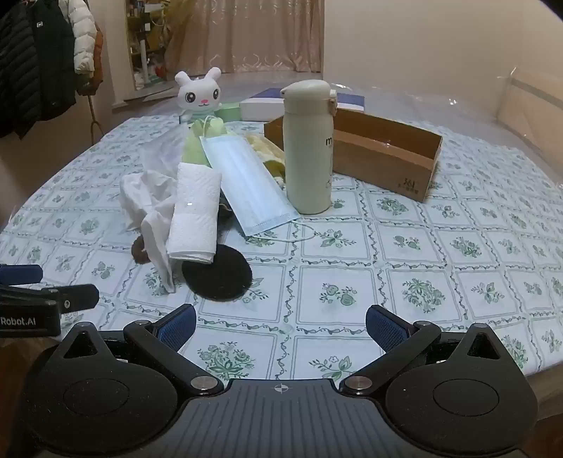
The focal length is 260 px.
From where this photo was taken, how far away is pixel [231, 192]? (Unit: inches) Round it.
around 13 inches
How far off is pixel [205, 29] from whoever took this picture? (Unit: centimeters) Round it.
around 162 centimeters
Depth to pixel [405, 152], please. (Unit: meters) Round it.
around 0.53 meters
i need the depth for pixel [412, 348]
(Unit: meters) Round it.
around 0.07 meters
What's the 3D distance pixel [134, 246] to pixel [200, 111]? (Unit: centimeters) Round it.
around 47 centimeters
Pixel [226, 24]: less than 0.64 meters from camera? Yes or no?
no
